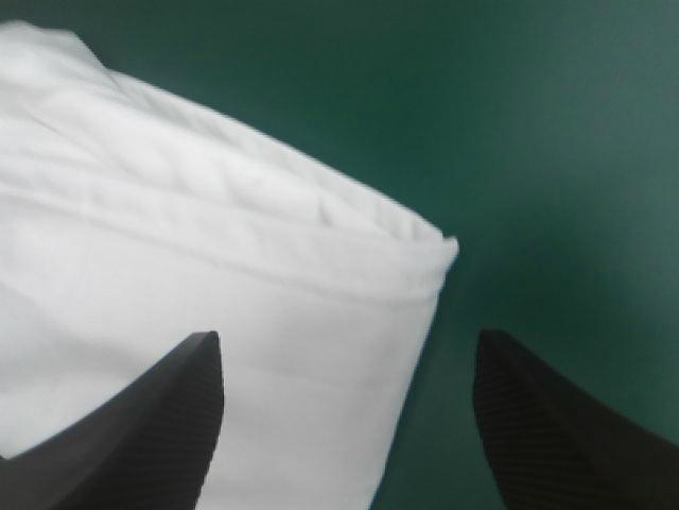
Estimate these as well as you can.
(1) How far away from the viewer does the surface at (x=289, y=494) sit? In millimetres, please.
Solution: 221 mm
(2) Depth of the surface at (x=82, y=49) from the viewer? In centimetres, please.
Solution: 25.9 cm
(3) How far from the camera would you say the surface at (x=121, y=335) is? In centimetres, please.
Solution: 25.0 cm
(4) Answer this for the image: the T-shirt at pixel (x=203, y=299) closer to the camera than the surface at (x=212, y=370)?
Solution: no
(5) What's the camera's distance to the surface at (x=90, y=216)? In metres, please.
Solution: 0.257 m
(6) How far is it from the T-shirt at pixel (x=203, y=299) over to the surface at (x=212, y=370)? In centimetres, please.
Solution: 12.7 cm
